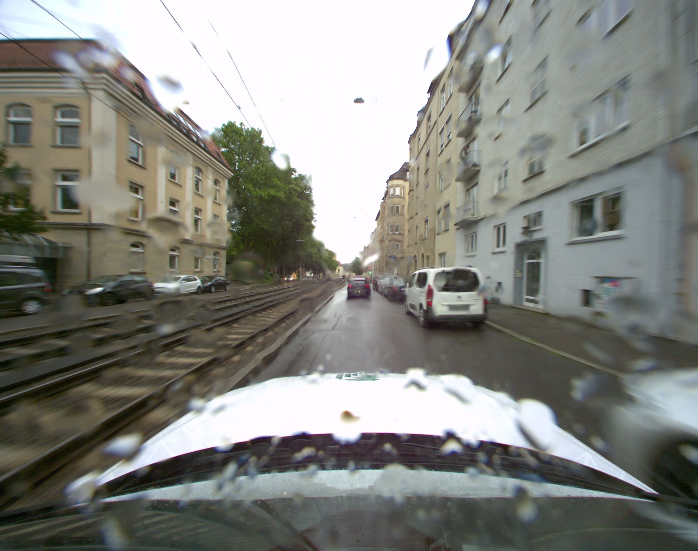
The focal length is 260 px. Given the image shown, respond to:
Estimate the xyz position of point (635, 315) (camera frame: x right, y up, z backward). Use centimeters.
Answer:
(673, -99, -624)

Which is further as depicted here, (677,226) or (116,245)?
(116,245)

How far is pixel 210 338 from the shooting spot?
640 centimetres

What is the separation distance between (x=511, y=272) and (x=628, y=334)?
553 centimetres

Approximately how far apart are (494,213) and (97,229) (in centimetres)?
2360

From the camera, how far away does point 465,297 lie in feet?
22.2

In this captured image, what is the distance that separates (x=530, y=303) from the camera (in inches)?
410

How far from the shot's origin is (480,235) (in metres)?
14.1

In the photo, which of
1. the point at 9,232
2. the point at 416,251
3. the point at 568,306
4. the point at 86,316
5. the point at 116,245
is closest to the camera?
the point at 568,306

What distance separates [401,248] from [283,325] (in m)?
41.6

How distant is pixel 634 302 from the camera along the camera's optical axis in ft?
20.5

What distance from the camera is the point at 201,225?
90.9ft

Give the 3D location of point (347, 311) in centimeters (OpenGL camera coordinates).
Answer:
(-26, -157, -1088)

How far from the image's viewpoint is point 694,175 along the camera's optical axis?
5.20 m

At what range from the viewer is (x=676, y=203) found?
5434 mm

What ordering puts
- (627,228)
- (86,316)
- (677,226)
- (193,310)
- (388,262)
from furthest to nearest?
(388,262) > (193,310) > (86,316) > (627,228) > (677,226)

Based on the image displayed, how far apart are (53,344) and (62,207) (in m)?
18.5

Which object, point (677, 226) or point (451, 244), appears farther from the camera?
point (451, 244)

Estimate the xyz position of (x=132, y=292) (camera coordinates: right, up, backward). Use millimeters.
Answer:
(-11768, -974, -13891)

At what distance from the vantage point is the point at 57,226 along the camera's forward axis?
16621 millimetres

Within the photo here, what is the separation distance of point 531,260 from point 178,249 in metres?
27.2

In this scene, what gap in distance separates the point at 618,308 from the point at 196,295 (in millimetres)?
22103
